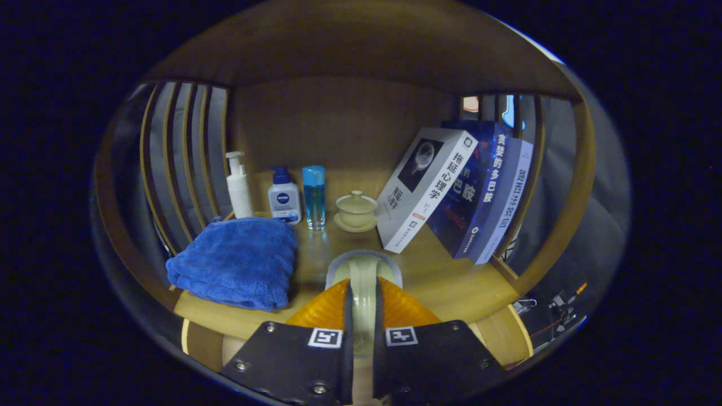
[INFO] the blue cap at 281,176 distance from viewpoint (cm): 31
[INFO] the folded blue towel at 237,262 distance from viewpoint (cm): 18
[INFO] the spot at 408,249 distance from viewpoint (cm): 32
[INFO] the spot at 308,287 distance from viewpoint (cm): 23
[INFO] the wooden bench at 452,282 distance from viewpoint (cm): 24
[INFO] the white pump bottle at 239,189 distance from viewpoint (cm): 29
